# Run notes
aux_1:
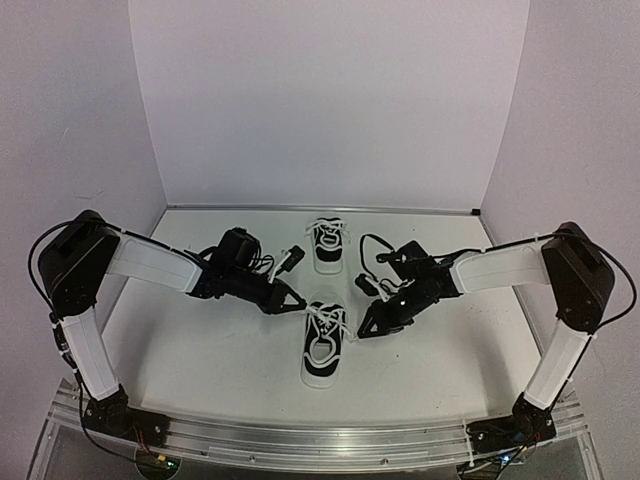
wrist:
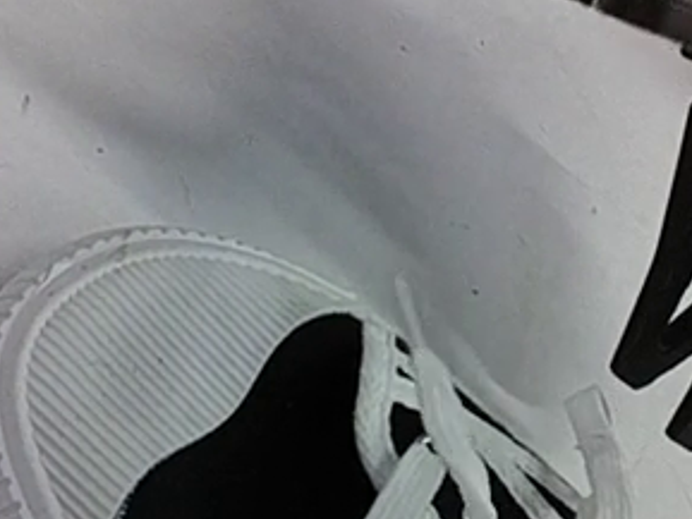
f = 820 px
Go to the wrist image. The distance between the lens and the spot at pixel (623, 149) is 32.0 centimetres.
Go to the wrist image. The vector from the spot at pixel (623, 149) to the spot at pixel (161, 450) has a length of 24.9 centimetres.
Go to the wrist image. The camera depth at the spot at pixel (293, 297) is 16.3 centimetres.
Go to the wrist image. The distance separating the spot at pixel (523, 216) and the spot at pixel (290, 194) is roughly 8.6 centimetres.
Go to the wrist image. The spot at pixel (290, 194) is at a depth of 22.7 centimetres.
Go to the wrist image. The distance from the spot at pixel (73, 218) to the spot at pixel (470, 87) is 15.7 centimetres.
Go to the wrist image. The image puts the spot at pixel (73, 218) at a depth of 19.3 centimetres.
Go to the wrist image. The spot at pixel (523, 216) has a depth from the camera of 26.9 centimetres.
